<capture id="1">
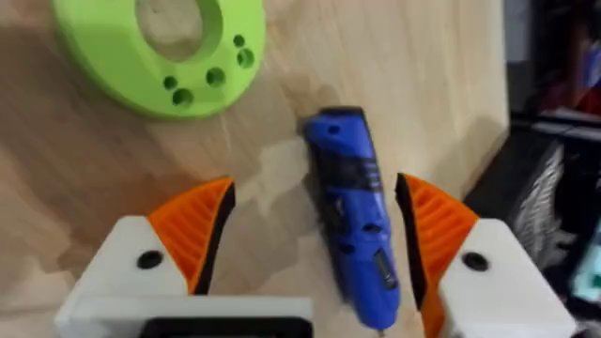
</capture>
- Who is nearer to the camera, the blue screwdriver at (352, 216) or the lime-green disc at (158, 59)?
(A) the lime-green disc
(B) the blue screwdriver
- (A)
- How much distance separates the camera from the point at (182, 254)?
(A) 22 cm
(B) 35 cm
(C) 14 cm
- (C)
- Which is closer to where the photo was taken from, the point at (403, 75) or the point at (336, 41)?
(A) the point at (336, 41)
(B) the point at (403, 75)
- (A)
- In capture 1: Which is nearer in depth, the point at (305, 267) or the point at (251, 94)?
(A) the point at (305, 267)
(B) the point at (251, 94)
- (B)
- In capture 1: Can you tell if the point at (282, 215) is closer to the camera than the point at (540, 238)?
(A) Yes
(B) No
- (A)
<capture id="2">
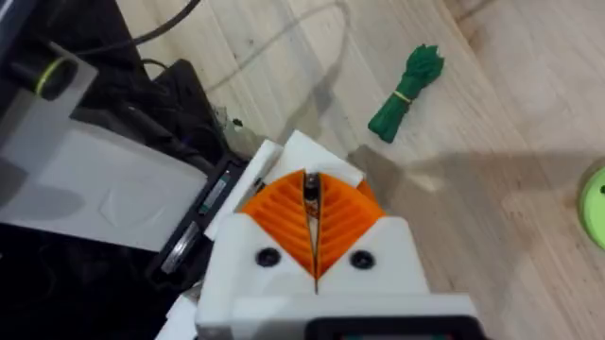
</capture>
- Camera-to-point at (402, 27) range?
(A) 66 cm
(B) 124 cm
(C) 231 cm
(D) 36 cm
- (D)
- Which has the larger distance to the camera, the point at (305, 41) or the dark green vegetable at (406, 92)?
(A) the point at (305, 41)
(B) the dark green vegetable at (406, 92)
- (A)
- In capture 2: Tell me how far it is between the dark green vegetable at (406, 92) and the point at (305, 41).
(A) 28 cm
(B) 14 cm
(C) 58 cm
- (B)
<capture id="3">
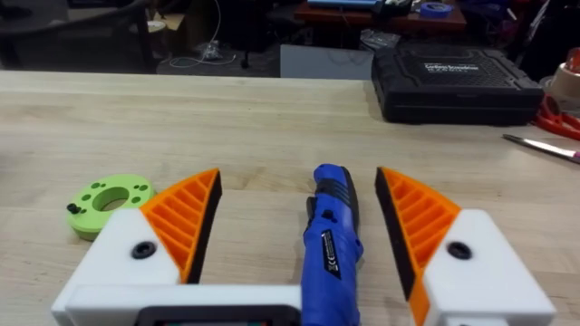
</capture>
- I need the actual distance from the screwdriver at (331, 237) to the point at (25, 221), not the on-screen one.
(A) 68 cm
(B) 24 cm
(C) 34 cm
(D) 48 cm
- (C)
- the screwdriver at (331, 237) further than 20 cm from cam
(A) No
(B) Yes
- (B)
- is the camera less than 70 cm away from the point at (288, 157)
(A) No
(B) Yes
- (B)
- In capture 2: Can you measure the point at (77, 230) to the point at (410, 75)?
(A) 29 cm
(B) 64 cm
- (A)
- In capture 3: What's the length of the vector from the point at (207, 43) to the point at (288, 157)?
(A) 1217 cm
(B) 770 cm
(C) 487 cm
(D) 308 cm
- (D)
